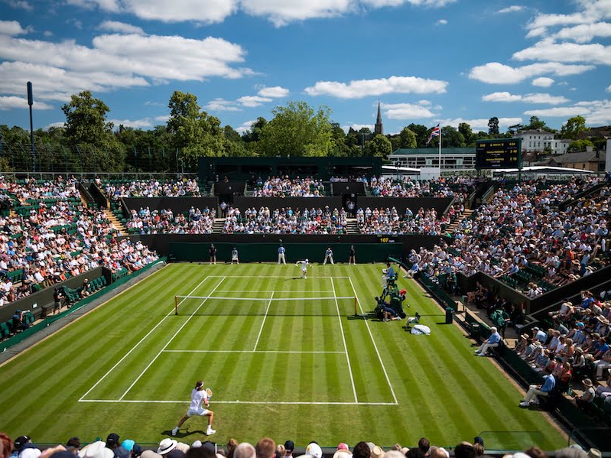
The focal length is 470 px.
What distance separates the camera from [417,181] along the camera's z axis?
49.2m

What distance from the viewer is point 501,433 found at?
11.1 m

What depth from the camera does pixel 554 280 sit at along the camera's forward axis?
21894 millimetres

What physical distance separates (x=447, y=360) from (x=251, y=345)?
7.28m

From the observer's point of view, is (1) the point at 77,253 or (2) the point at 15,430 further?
(1) the point at 77,253

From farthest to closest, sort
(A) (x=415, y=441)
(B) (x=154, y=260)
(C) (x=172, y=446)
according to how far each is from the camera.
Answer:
(B) (x=154, y=260) → (A) (x=415, y=441) → (C) (x=172, y=446)

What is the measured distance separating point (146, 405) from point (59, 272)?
48.7ft

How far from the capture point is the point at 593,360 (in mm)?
14457

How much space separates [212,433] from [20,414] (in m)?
5.60

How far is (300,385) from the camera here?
14796 millimetres

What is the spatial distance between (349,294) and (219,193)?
24976mm

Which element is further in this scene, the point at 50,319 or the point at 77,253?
the point at 77,253

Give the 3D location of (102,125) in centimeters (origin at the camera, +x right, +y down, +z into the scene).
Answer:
(-3002, -1535, 6959)

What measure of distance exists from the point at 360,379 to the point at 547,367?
5752mm

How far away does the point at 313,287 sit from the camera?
1118 inches

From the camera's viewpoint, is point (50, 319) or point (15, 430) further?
point (50, 319)

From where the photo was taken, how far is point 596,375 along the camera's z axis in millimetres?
14151

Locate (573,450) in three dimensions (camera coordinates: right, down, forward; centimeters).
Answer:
(303, 251, 541)

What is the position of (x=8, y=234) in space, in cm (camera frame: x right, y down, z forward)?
(-1764, 32, 2788)

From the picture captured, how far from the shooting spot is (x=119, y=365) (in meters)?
16.4

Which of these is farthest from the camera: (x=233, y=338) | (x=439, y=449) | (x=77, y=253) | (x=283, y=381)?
(x=77, y=253)

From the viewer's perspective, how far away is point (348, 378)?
15411 mm

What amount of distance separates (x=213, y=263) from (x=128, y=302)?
1198cm
